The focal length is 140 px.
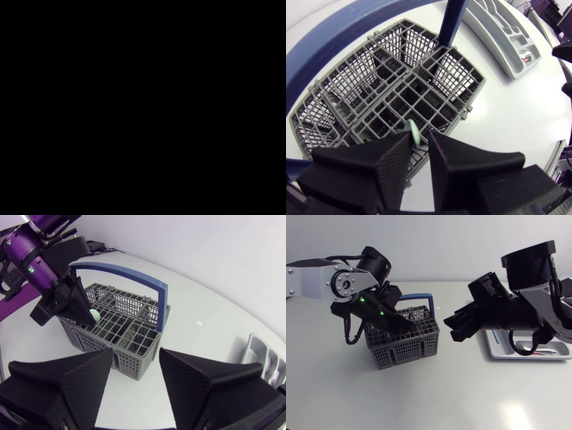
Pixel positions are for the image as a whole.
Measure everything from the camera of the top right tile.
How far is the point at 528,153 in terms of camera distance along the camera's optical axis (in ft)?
0.92

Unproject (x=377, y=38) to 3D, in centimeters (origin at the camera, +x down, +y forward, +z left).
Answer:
(-8.8, 14.9, 6.6)

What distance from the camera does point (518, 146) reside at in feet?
0.91

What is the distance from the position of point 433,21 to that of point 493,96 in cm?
26.5

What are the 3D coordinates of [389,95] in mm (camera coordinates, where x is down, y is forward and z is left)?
(-12, 133, 40)

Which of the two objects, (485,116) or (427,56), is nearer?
(427,56)

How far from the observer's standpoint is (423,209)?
0.672 feet

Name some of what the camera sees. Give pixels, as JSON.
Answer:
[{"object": "pale green cutlery handle", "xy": [413, 131]}]

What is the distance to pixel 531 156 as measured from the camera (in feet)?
0.91

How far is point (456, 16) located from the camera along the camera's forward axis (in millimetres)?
110

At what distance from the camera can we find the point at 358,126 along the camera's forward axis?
0.12m

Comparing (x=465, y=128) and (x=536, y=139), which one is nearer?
(x=465, y=128)

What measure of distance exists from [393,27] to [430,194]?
0.926 ft

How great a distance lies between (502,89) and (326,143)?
1.202 ft

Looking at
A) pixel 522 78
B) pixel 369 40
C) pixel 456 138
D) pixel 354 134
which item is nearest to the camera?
pixel 354 134

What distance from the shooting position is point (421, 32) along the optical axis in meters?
0.16

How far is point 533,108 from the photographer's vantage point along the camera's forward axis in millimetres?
322

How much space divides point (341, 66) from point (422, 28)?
0.384 feet
